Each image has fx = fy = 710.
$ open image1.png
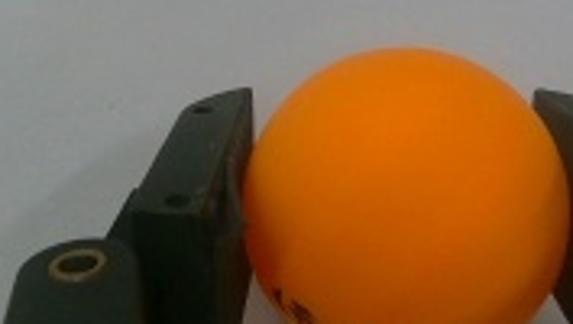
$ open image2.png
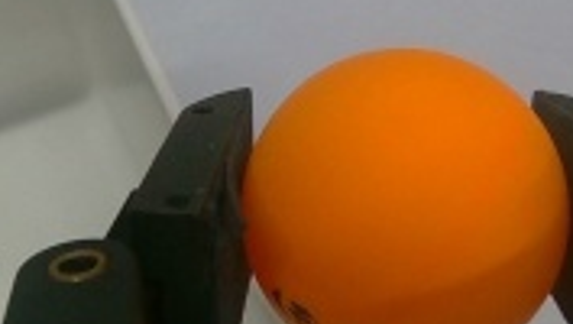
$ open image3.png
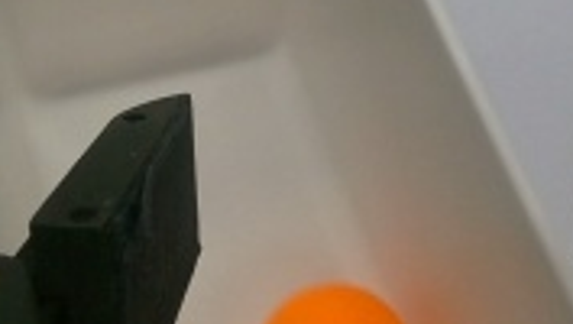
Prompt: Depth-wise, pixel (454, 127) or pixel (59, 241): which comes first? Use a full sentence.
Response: Checking pixel (454, 127) against pixel (59, 241), the one with less depth is pixel (59, 241).

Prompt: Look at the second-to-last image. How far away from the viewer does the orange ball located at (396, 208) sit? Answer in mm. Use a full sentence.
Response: Relative to the camera, the orange ball located at (396, 208) sits at a depth of 78 millimetres.

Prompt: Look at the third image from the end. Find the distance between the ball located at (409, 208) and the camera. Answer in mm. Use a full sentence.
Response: The ball located at (409, 208) has a depth from the camera of 72 millimetres.

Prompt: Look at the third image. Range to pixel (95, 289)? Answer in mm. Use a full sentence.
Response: From the lens, pixel (95, 289) is about 72 millimetres away.

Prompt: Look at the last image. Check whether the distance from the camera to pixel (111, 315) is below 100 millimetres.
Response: yep

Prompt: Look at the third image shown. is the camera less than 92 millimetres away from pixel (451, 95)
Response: nope

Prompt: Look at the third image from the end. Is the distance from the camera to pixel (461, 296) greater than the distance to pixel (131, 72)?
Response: nope

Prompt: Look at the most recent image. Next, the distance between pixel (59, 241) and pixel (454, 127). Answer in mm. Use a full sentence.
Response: The actual distance between pixel (59, 241) and pixel (454, 127) is close to 97 millimetres.

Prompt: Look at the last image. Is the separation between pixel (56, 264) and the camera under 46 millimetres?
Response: nope

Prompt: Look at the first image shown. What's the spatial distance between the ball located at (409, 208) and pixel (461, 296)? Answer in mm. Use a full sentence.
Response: The distance of the ball located at (409, 208) from pixel (461, 296) is about 11 millimetres.

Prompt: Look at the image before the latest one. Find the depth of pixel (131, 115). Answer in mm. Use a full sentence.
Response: Relative to the camera, pixel (131, 115) sits at a depth of 242 millimetres.

